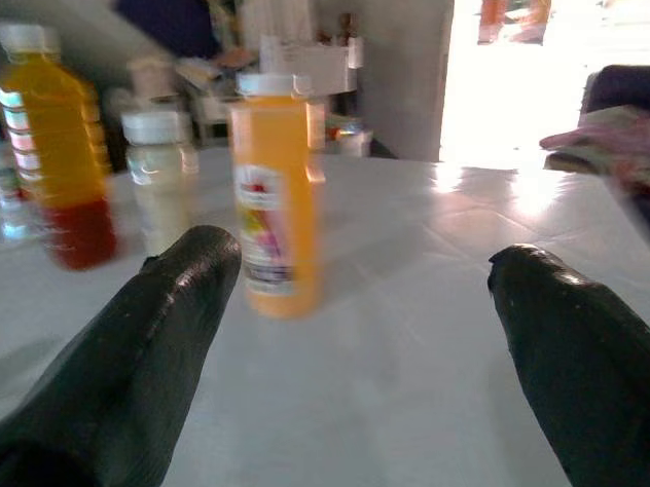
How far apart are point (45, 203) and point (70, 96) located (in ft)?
0.297

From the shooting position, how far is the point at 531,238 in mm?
428

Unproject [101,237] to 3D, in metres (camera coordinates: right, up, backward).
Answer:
(-0.205, 0.005, -0.380)

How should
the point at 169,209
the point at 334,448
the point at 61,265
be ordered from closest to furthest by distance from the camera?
the point at 334,448, the point at 169,209, the point at 61,265

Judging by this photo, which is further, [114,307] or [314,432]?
[314,432]

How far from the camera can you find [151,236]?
1.057 feet

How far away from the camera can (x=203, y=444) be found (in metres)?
0.207

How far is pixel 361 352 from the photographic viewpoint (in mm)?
270

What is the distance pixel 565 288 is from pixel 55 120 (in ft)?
1.235

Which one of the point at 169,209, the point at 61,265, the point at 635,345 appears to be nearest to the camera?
the point at 635,345

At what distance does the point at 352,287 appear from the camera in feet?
1.132

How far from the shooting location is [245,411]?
0.741 ft

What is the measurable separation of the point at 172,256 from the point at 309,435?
0.162m

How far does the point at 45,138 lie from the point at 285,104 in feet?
0.687

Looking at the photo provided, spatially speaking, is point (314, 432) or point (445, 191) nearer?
point (314, 432)

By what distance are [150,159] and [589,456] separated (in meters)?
0.301

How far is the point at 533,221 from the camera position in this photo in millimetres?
474

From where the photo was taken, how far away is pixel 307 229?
11.08 inches

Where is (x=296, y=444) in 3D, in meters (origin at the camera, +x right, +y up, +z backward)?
(-0.014, -0.100, -0.207)

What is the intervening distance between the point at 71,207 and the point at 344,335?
0.842ft

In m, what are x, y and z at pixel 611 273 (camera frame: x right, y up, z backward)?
(0.246, -0.026, -0.358)

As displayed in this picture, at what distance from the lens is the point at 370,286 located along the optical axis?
34.6 centimetres

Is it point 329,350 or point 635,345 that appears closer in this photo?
point 635,345
